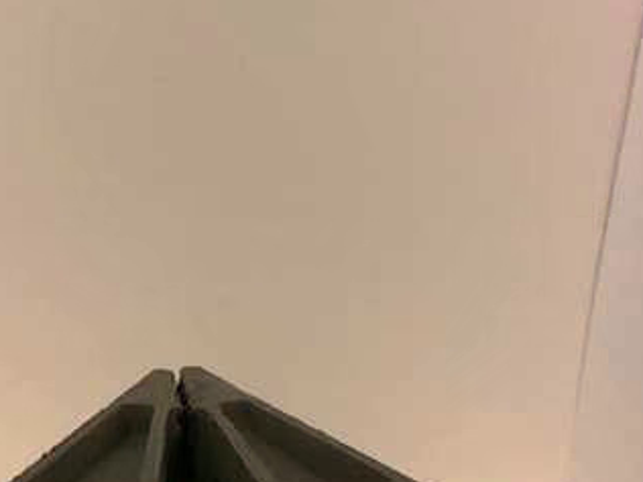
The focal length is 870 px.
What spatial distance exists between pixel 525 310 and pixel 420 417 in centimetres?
9.3

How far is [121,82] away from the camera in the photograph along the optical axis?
1.535 feet

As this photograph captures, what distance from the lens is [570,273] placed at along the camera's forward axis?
22.15 inches

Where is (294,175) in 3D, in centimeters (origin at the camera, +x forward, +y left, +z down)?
(50.6, 1.8, -3.7)

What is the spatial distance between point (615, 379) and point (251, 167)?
24.9cm

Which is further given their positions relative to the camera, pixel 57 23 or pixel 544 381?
pixel 544 381

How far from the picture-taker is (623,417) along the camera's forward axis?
0.549 meters

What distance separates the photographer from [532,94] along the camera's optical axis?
520 millimetres

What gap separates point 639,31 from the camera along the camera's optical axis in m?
0.524

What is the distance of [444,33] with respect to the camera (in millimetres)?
498

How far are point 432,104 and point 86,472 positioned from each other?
437 millimetres

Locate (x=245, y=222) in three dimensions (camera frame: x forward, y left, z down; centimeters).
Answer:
(51.0, 4.6, -1.1)

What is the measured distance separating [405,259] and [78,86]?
0.715 feet

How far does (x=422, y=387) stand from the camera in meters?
0.567

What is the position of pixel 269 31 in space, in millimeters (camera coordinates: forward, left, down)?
(476, 30, -114)

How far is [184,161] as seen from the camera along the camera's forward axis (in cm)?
49.0

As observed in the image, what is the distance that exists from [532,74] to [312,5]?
130mm

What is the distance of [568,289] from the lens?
0.567 metres

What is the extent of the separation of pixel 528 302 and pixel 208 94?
0.766 feet
